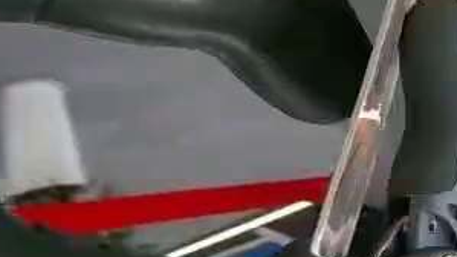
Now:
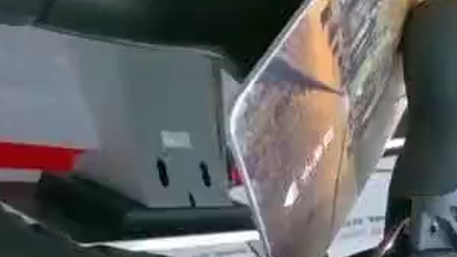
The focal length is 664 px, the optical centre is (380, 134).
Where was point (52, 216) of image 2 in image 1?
hidden
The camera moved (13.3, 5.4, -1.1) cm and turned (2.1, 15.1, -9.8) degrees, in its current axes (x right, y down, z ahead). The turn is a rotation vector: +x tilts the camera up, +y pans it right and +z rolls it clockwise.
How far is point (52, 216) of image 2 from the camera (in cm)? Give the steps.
Same point in image 1: hidden, so can't triangulate
Estimated depth ≈ 102.8 cm
